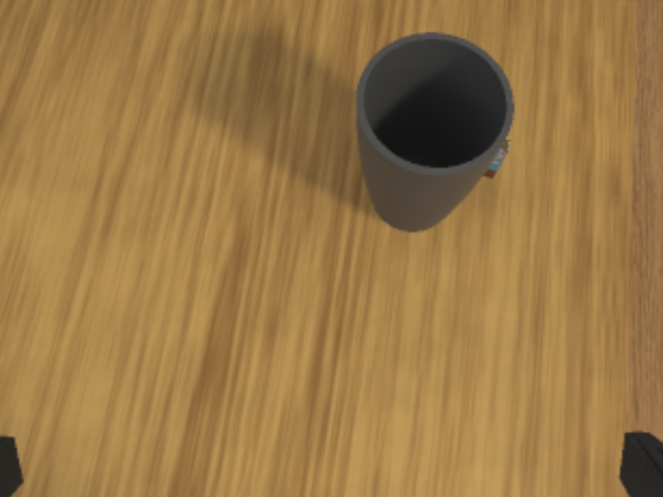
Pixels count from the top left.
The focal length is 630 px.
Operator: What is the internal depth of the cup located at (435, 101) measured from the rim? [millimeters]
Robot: 136 millimetres.
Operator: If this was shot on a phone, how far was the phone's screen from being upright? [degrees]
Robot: 73 degrees.
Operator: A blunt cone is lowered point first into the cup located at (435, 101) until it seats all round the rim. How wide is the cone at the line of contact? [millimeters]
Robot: 85 millimetres.
